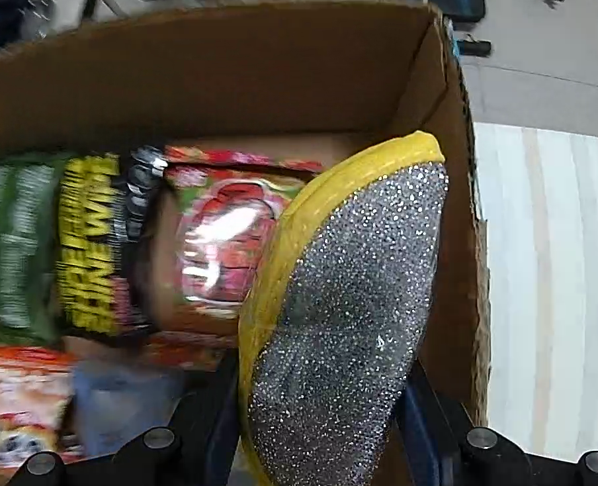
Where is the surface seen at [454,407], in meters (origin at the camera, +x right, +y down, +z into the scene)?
(0.036, 0.038, 0.084)

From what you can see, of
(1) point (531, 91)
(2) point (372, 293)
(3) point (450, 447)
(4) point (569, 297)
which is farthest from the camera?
(1) point (531, 91)

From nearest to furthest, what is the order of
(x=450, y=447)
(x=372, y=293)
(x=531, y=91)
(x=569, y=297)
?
(x=450, y=447) → (x=372, y=293) → (x=569, y=297) → (x=531, y=91)

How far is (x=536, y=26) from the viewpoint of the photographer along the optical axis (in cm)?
93.6

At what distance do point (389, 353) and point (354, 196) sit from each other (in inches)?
1.44

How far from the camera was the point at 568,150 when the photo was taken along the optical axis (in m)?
0.213

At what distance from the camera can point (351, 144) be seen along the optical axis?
20.6cm

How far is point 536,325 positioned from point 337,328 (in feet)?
0.569

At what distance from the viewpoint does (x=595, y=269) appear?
0.205 meters

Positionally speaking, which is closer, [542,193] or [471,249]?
[471,249]

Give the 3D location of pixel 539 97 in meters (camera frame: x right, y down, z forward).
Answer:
(0.639, -0.398, 0.913)

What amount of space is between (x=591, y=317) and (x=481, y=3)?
957 millimetres

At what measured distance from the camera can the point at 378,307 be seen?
3.55 inches

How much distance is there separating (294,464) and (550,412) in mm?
198

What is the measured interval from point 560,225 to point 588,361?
0.090m

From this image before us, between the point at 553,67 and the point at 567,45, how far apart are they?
12.8cm

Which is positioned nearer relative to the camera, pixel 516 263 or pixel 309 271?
pixel 309 271

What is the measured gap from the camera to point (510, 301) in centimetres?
20.5

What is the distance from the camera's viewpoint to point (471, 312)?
0.113 m

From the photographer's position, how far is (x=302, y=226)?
91 mm

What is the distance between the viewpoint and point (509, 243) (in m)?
0.207

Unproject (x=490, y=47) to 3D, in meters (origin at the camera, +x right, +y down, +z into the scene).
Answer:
(0.488, -0.513, 0.889)

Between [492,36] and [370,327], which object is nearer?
[370,327]
